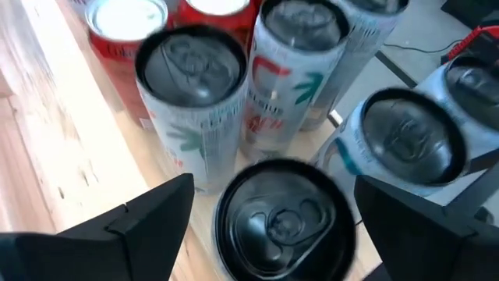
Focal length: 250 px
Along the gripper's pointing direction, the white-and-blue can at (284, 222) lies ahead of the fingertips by 0.4in.
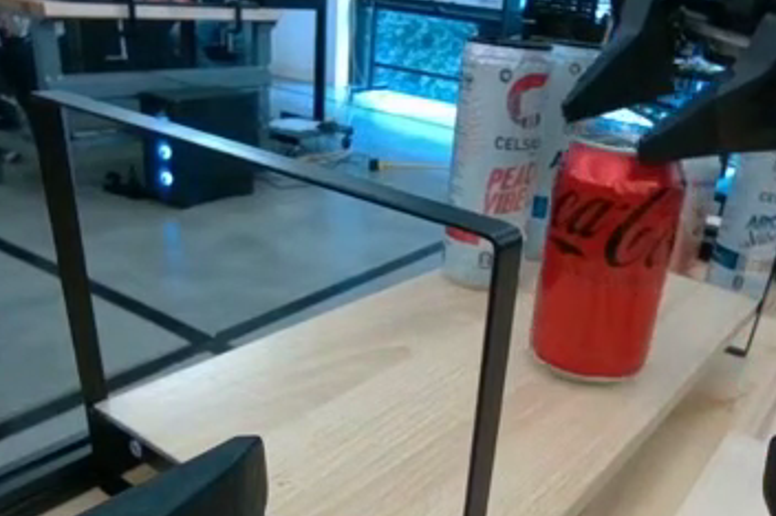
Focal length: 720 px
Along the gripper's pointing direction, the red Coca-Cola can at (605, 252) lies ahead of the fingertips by 10.1in.
